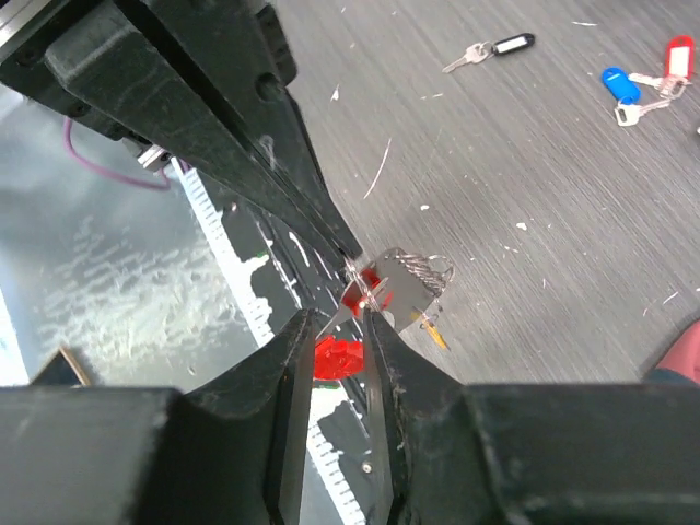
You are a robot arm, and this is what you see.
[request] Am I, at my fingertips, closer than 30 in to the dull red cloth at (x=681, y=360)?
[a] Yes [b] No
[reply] a
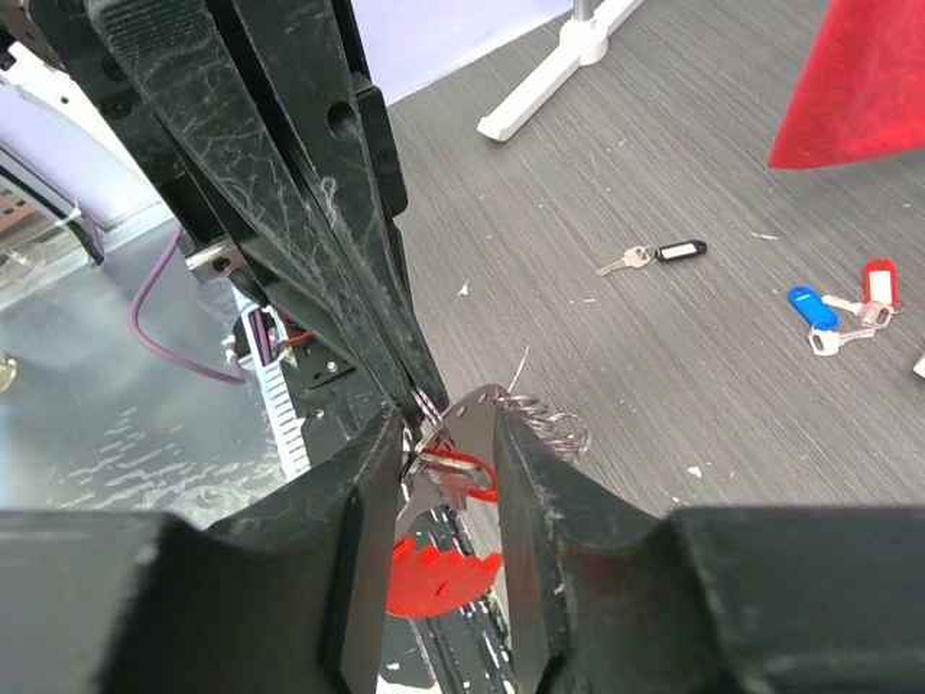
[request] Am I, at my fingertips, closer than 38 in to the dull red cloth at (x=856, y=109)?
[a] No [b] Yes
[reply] b
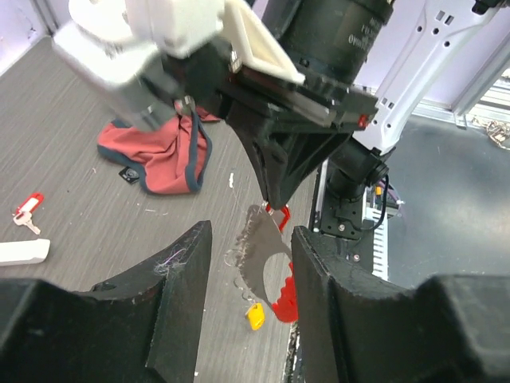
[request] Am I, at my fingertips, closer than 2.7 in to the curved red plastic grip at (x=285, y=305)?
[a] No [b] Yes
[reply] a
